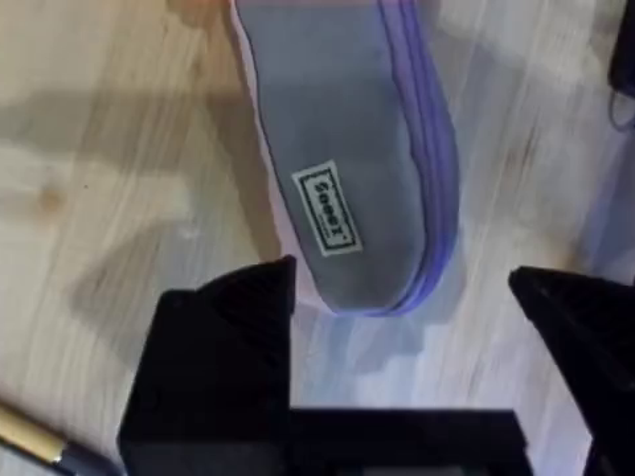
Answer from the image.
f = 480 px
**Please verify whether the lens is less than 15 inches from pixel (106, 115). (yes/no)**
Yes

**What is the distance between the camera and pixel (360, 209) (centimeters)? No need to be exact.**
19 centimeters

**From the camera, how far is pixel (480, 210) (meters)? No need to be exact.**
0.30 meters

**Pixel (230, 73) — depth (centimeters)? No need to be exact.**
24 centimeters

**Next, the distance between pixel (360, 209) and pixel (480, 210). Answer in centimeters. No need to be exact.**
13 centimeters

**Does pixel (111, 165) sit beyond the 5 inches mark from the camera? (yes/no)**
Yes

